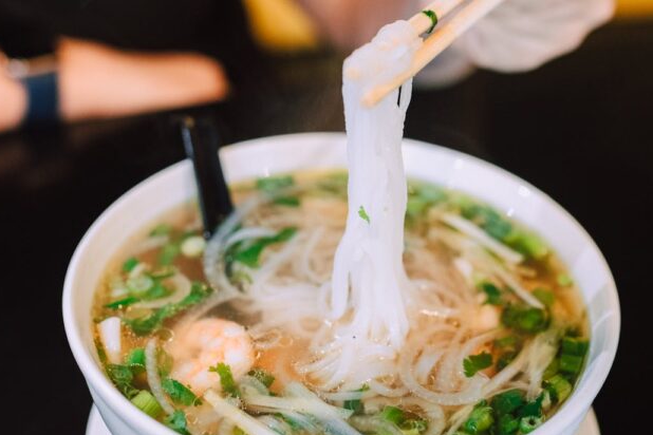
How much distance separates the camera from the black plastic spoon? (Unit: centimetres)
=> 51.0
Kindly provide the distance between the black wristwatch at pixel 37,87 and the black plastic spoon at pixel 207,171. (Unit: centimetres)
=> 21.1
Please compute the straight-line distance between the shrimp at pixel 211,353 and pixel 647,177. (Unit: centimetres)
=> 31.2
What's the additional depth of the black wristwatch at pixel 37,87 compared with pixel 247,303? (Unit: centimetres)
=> 19.6
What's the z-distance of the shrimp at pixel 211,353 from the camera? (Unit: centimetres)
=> 43.9
